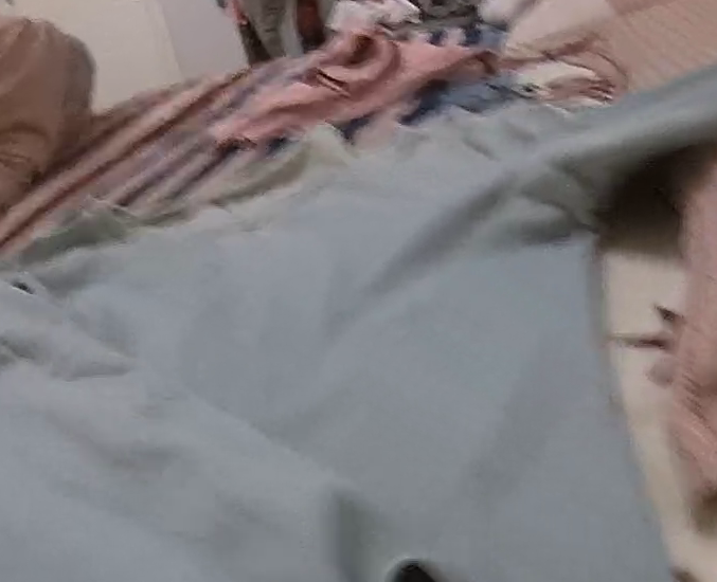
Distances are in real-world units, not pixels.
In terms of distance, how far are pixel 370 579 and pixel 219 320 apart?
7.10 inches

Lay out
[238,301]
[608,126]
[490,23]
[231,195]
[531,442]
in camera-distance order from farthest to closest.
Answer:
[490,23] → [231,195] → [238,301] → [608,126] → [531,442]

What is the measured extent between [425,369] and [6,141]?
0.798 metres

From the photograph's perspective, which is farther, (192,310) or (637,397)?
(192,310)

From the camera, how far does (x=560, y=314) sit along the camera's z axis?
22.8 cm

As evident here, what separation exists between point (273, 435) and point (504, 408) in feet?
0.246

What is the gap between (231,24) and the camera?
118.73 inches

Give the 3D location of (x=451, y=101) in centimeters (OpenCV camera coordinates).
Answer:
(8.8, -19.6, 64.1)

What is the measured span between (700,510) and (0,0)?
4035mm

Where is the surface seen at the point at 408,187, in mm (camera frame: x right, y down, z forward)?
(27, -59, 369)

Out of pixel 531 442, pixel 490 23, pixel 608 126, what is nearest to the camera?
pixel 531 442

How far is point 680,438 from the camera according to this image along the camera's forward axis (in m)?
0.143

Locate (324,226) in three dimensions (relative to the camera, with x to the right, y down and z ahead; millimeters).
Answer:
(-18, -35, 355)

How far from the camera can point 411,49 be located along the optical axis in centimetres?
73.7

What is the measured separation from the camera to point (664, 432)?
6.63 inches

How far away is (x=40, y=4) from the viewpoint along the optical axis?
10.060ft

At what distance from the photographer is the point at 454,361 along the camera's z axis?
8.71 inches

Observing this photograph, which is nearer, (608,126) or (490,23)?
(608,126)

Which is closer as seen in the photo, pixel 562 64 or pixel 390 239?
pixel 390 239

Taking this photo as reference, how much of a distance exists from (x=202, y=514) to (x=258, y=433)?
39mm

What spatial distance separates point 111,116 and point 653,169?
3.854 ft

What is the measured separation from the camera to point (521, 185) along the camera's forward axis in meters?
0.299

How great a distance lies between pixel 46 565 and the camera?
0.518ft
